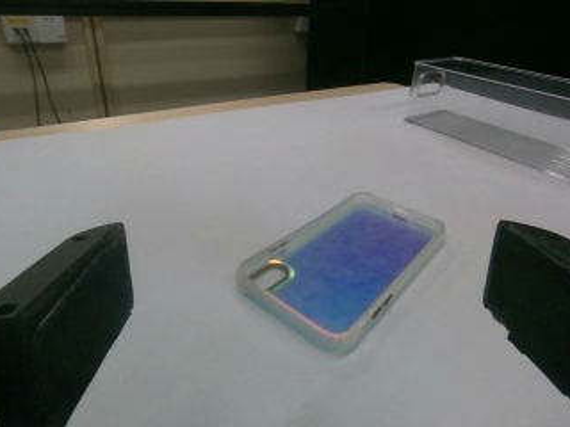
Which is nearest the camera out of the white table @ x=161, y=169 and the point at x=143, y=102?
The white table @ x=161, y=169
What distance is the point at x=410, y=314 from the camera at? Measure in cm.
21.9 cm
